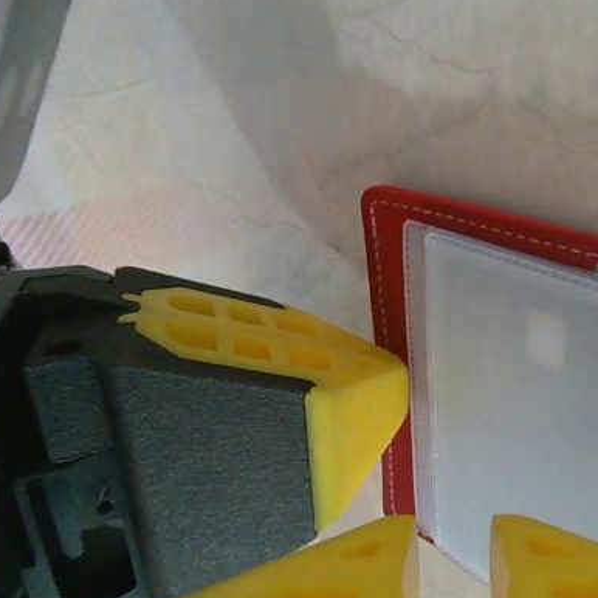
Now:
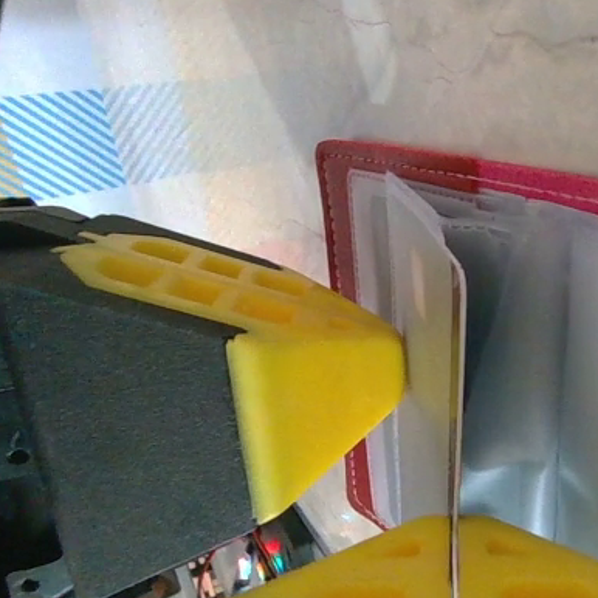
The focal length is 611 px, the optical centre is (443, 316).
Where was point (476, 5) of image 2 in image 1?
out of view
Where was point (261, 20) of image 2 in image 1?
[276, 18]
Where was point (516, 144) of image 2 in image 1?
out of view
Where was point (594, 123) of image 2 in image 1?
out of view
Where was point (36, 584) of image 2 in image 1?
moved
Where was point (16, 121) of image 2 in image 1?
out of view
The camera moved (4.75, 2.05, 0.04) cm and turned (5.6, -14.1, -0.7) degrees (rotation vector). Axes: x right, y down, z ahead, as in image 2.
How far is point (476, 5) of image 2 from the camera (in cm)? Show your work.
In image 1: out of view, so can't triangulate
Depth by eye ≈ 9.1 cm
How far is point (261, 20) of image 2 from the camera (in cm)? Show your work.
In image 1: (276, 18)
Lens distortion: small
Corrected for the turn = (276, 18) rotated by (-5.6, 14.1, 0.7) degrees = (437, 97)
Shift in x = 437 − 261 = 176 px
Pixels from centre = 437 − 443 = -6 px
Depth = (focal length × move right − pixels from centre × move ahead) ÷ shift = (611 × 4.75 − (-6) × 0.04) ÷ 176 = (2902.25 − (-0.24)) ÷ 176 = 2902.49 ÷ 176 = 16.5 cm
